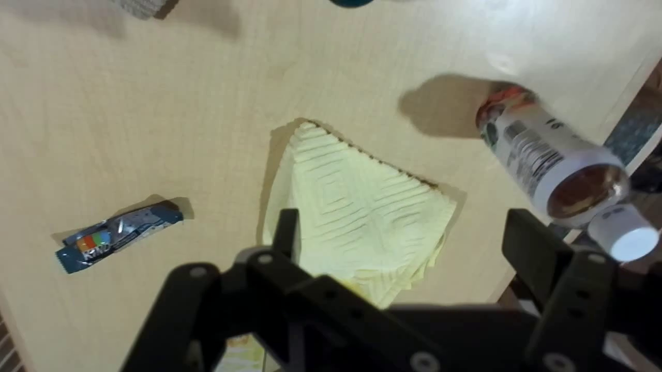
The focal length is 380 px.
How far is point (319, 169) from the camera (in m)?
0.40
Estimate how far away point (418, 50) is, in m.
0.38
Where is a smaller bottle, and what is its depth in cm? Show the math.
Location: (566, 171)
Edge pixels: (542, 211), (592, 143)
Size in the image = √((592 − 542)² + (211 − 143)²) = 84 px
Physical size ≈ 6.2 cm
Depth = focal length × physical size ÷ size in the image = 380 × 6.2 ÷ 84 = 28.0 cm
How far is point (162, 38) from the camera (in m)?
0.36
